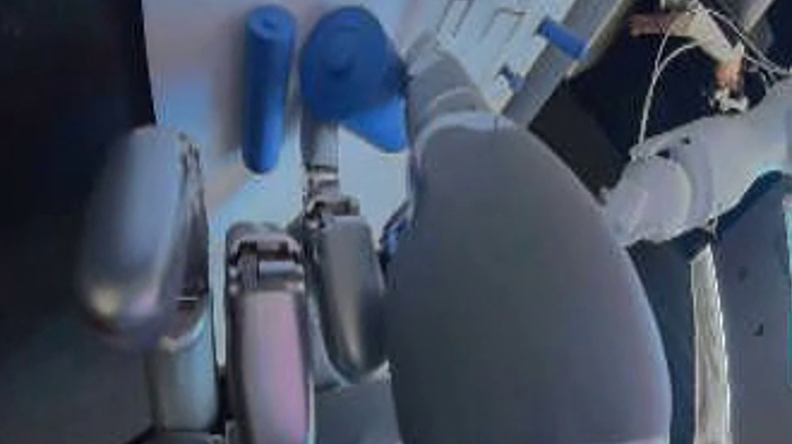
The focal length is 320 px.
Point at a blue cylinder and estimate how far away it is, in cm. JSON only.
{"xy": [265, 80], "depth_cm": 8.5}
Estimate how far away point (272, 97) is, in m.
0.090
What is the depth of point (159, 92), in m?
0.076
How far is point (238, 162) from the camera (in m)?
0.121
